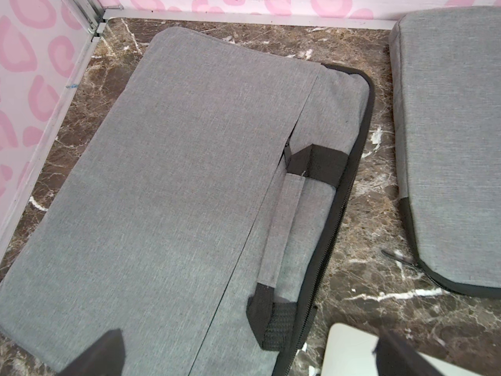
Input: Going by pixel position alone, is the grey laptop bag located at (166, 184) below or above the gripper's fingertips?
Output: Above
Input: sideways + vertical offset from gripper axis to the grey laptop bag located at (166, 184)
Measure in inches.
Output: Left: 3.5 inches; down: 1.2 inches
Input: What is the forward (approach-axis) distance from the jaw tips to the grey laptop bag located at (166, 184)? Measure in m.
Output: 0.193 metres
